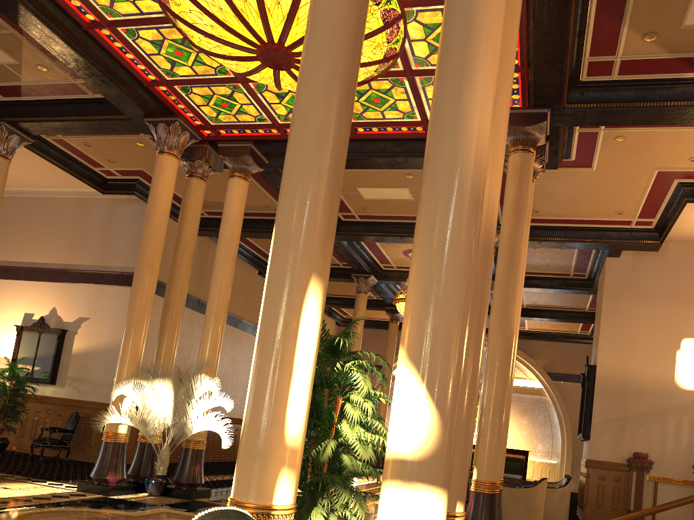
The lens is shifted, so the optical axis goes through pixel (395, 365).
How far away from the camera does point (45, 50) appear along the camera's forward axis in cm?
842

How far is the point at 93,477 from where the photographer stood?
28.5 ft

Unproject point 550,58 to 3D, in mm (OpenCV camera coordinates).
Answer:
(1784, -3576, 6872)

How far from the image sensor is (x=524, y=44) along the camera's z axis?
7018 mm

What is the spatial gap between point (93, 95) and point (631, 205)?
31.6 feet

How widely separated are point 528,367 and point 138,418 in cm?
1795

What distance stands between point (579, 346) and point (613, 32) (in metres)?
18.3

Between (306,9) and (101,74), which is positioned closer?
(306,9)

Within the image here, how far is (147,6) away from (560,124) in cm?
554

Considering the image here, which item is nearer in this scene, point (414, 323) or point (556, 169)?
point (414, 323)

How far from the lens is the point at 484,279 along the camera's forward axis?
3852mm

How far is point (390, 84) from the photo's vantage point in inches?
325

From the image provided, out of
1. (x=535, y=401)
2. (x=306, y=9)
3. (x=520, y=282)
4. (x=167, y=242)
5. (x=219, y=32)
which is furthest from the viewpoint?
(x=535, y=401)

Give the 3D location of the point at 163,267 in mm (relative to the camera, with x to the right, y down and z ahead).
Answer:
(-5548, -2349, 14145)

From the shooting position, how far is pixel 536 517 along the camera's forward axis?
10813mm

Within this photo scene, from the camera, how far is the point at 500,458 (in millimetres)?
7534

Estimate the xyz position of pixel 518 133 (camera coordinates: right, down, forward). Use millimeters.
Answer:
(1646, -3135, 7984)

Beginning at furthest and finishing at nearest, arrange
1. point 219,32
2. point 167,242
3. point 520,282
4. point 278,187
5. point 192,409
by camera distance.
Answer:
point 167,242 → point 278,187 → point 192,409 → point 520,282 → point 219,32

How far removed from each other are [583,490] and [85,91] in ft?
39.9

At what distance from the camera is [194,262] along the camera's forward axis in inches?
604

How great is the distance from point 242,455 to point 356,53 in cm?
239

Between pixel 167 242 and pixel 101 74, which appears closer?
pixel 101 74

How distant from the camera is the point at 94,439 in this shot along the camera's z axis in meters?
13.1
